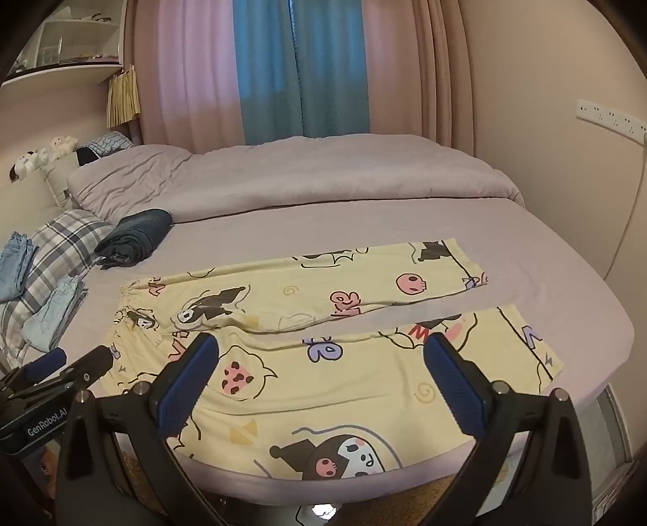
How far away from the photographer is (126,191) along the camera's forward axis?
2.639 feet

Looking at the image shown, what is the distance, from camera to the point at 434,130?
1.274m

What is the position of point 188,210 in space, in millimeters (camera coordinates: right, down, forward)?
(-444, -182, 714)

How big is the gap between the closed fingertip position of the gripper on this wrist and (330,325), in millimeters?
220

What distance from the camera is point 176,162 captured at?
110.2 cm

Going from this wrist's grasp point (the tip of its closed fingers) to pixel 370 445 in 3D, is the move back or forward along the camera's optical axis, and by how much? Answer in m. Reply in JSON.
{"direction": "forward", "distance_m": 0.070}

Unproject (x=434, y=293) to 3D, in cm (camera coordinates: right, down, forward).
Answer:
(18.0, 4.4, 37.2)

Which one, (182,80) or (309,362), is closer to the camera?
(309,362)

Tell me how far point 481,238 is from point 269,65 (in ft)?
4.838

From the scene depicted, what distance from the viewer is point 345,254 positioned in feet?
1.608

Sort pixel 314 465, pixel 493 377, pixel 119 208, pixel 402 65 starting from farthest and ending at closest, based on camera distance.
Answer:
pixel 402 65
pixel 119 208
pixel 493 377
pixel 314 465

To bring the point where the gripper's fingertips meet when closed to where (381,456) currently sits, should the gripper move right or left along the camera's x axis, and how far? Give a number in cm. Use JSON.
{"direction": "right", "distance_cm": 5.6}

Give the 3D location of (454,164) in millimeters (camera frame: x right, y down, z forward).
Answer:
(471, -366, 750)

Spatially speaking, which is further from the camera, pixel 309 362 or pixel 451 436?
pixel 309 362

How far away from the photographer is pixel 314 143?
1.150 meters

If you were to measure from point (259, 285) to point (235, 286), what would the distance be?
47 millimetres

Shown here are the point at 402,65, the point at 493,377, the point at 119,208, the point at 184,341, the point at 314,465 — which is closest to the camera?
the point at 314,465

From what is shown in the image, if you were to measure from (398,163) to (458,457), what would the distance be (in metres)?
0.813

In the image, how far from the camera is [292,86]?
1.154m

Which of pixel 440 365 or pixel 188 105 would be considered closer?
pixel 440 365

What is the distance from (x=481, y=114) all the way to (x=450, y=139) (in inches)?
11.71

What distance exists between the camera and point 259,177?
0.759 m

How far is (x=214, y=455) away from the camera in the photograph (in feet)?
0.616

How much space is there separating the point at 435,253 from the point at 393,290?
14.6 cm

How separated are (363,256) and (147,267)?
21.30 inches

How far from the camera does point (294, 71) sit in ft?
3.608

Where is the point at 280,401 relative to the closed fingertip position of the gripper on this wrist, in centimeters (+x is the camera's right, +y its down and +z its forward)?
(-5.0, 11.6, 11.8)
